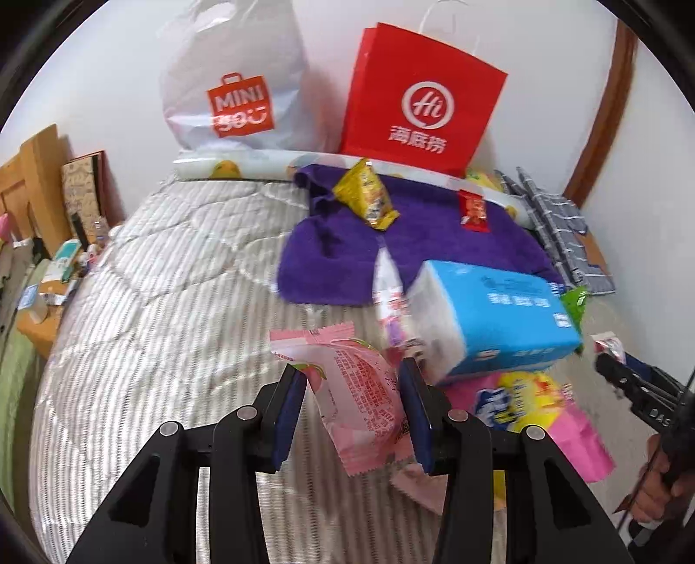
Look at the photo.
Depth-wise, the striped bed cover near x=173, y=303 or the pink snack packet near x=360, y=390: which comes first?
the pink snack packet
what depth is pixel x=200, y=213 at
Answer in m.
0.27 m
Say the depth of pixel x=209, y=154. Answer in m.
0.30 m
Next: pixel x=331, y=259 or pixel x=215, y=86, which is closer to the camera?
pixel x=331, y=259
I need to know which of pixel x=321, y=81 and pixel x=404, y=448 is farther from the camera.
pixel x=321, y=81
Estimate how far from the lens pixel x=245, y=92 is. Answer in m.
0.26 m
